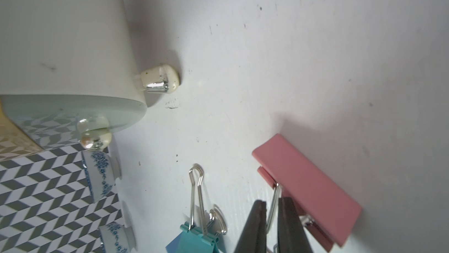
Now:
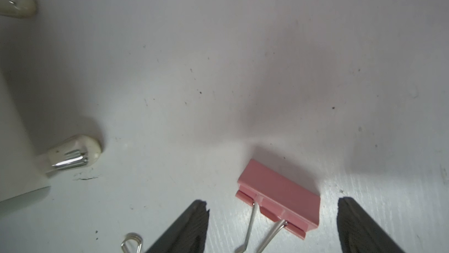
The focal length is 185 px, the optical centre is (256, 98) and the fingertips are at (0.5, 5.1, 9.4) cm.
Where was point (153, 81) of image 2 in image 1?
[217, 4]
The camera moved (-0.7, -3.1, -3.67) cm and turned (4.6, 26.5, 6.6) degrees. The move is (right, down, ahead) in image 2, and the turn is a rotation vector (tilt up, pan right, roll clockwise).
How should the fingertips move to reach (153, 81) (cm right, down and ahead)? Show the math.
In image 1: (217, 4)
Lens distortion: small
With the camera's turn undone = (217, 4) rotated by (-4.6, -26.5, -6.6) degrees = (100, 13)
Shift in y = 13 − 81 = -68 px
Pixels from centre = 13 − 98 = -85 px
Depth = (focal length × move down − pixels from centre × move ahead) / shift = (185 × (-3.1) − (-85) × (-3.67)) / (-68) = (-573.5 − 311.95) / (-68) = -885.45 / (-68) = 13.0 cm
Right of the camera = (x − centre x) × depth / focal length = (153 − 256) × 13.0 / 185 = -7.2 cm
Down from the camera = (y − centre y) × depth / focal length = (81 − 98) × 13.0 / 185 = -1.2 cm
From the fingertips = (right, down, depth) − fingertips = (-7.2, -1.2, 13.0) − (0.5, 5.1, 9.4) = (-7.7, -6.3, 3.6) cm
Between the fingers? no
